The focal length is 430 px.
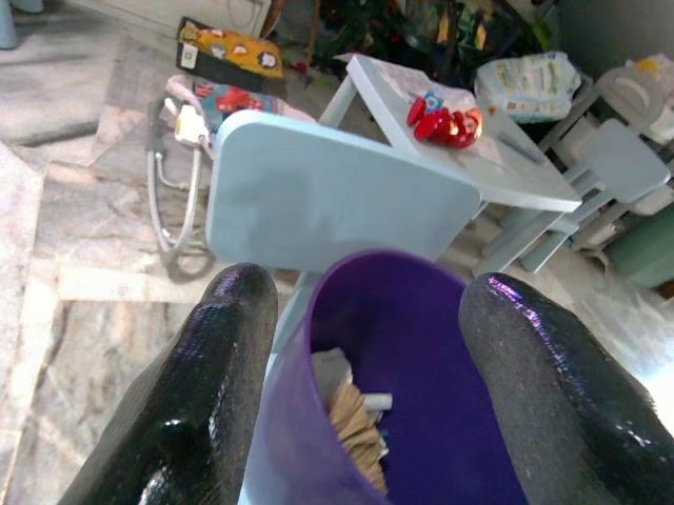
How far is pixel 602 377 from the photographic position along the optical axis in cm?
6.2

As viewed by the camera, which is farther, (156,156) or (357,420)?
(156,156)

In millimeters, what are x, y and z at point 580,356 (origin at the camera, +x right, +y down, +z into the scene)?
(37, 16, 65)

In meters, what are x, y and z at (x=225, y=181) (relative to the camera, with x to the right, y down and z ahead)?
(-0.121, -0.074, 0.456)

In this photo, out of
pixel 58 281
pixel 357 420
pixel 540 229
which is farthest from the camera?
pixel 540 229

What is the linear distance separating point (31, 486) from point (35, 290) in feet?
1.189

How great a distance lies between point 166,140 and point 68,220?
0.384 metres

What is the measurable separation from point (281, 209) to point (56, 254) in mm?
683

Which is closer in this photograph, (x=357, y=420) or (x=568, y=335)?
(x=568, y=335)

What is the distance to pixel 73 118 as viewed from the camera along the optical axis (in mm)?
1172

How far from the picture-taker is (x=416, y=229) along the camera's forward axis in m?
0.598

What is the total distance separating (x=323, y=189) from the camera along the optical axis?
502mm

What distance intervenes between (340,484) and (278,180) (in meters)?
0.307

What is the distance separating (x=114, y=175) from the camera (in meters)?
1.119

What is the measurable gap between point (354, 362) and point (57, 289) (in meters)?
0.667

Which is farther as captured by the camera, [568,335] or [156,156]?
[156,156]

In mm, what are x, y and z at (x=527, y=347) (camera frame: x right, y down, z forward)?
(33, 17, 74)

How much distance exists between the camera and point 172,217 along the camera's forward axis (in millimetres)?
1099

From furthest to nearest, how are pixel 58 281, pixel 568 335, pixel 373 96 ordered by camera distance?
pixel 373 96 > pixel 58 281 > pixel 568 335

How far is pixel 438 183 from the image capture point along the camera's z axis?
54.9 centimetres

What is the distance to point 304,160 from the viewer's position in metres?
0.467

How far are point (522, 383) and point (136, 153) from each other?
1316 millimetres

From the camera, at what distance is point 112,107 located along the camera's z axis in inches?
49.91
